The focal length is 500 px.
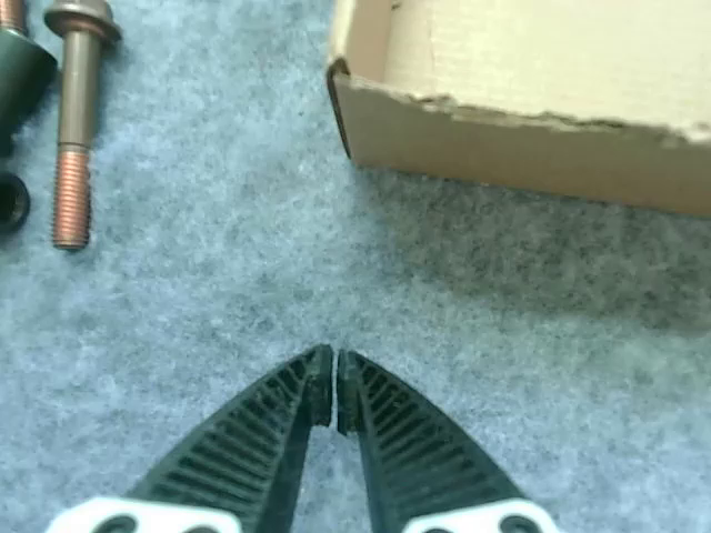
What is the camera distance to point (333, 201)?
0.146 meters

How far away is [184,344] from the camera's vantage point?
0.463ft

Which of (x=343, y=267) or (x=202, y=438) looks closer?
(x=202, y=438)

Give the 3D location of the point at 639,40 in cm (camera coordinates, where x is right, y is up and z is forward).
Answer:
(8.0, 6.7, 14.8)

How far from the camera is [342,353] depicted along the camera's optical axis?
0.443ft

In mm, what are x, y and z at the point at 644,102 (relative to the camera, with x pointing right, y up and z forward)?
(80, 47, 145)

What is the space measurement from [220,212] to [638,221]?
119mm

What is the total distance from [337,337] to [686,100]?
0.121m

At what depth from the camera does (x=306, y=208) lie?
5.73 inches

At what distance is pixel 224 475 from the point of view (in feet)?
0.280

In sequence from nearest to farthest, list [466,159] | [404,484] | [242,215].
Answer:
[404,484], [466,159], [242,215]

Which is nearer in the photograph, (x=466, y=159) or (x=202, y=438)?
(x=202, y=438)

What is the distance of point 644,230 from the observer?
14.1cm

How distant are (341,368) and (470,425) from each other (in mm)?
41

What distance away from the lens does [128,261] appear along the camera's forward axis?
146 mm

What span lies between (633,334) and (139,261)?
14.0 centimetres

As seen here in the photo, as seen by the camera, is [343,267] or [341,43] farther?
[343,267]

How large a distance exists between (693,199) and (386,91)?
88 millimetres

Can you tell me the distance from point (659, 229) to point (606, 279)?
0.021 meters

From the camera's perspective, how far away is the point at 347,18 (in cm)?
9.7

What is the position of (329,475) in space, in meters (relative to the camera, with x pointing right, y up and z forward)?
(-0.011, -0.056, 0.134)

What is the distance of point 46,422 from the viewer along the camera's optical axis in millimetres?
140

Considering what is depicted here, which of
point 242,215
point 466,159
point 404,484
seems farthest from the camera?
point 242,215
